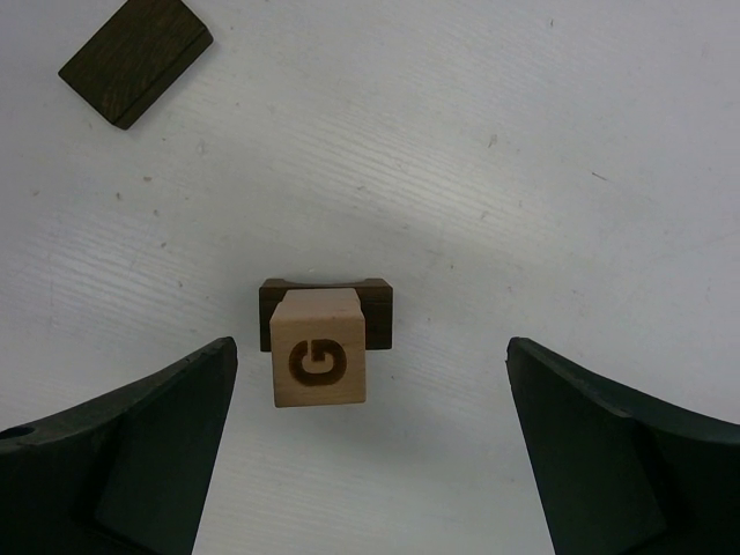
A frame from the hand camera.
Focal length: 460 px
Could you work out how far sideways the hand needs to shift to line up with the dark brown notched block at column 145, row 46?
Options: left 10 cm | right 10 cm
left 10 cm
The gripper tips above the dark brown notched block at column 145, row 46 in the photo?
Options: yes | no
no
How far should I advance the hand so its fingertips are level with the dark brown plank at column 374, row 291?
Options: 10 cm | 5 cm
5 cm
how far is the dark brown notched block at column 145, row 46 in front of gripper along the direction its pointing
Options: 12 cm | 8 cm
12 cm
